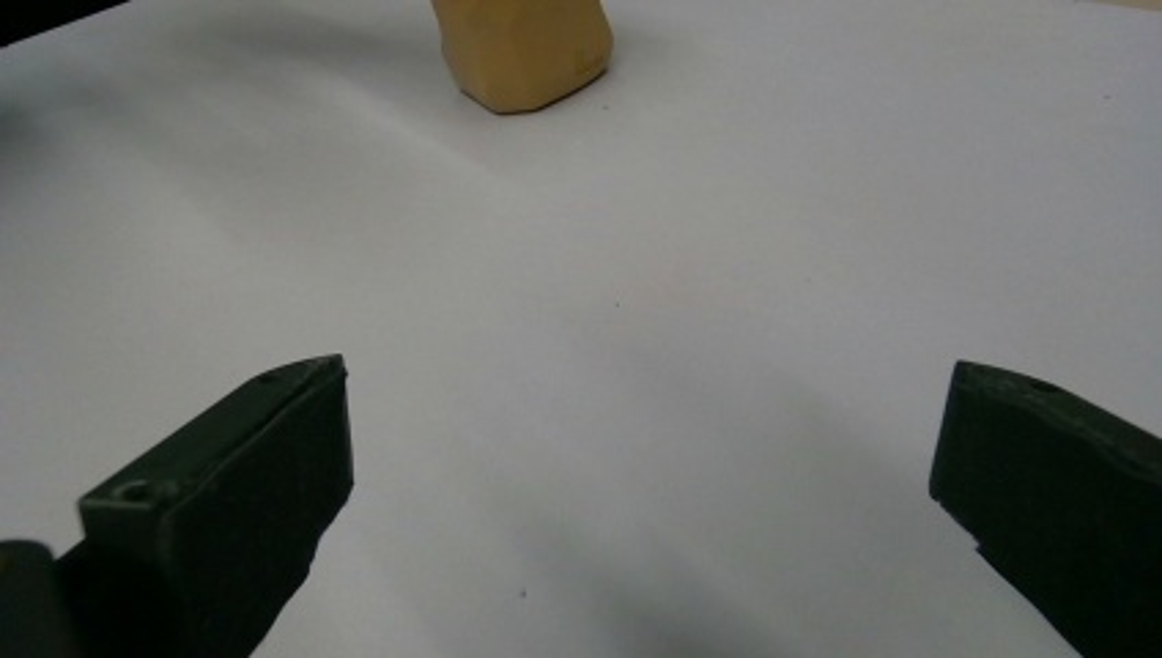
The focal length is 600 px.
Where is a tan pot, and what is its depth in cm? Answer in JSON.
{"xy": [527, 47], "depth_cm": 26.8}
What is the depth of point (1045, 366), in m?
0.165
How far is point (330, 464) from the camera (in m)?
0.082
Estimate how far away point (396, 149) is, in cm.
28.9
